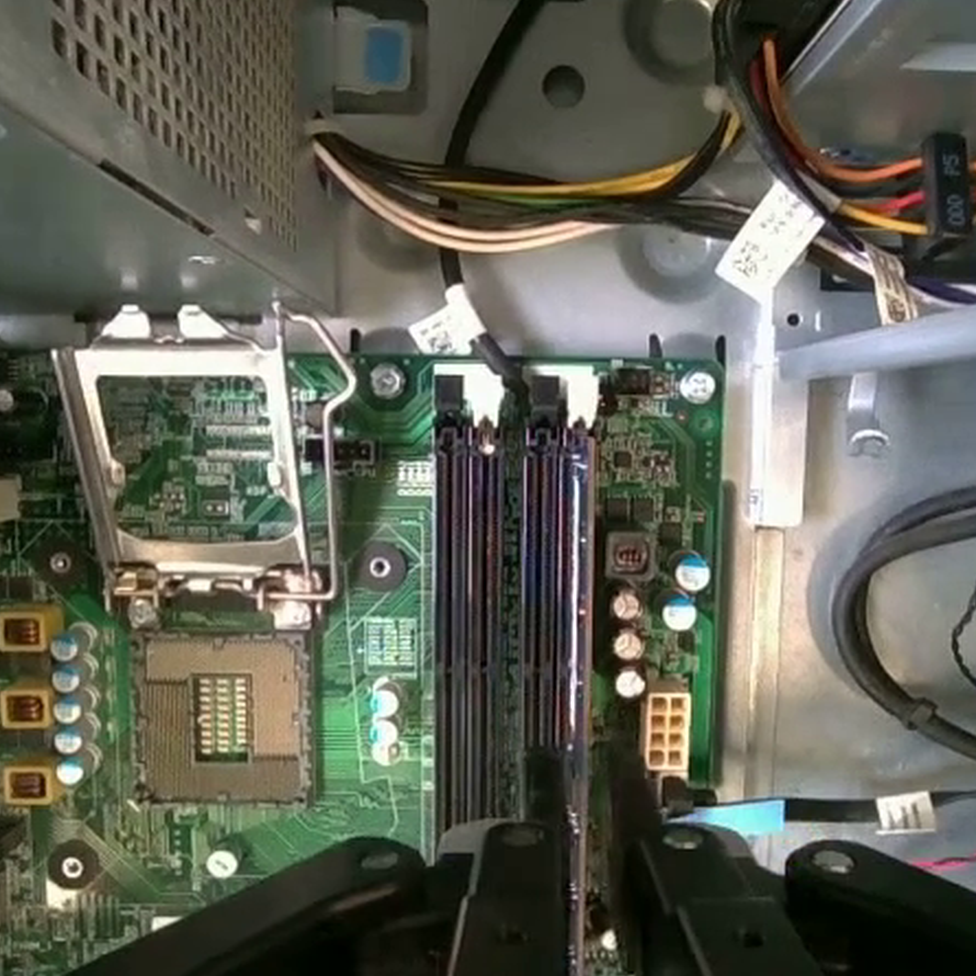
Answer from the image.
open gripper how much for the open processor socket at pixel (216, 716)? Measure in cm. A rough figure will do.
4cm
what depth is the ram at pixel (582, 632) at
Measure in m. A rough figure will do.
0.19m
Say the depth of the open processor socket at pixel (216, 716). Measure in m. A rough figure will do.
0.21m
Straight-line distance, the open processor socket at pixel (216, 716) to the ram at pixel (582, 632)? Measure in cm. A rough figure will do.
9cm
